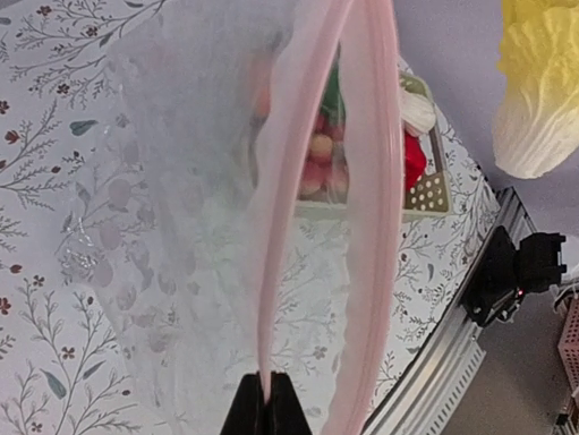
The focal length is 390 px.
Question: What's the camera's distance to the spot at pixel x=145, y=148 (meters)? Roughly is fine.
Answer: 0.39 m

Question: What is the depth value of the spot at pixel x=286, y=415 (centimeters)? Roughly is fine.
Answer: 7 cm

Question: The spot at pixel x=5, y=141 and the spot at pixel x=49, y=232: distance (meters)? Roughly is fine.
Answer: 0.11 m

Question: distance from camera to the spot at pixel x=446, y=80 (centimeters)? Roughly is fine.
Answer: 68 cm

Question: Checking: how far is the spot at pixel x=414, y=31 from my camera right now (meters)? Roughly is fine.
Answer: 0.66 m

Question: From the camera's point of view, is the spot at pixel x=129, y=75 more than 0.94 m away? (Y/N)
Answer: N

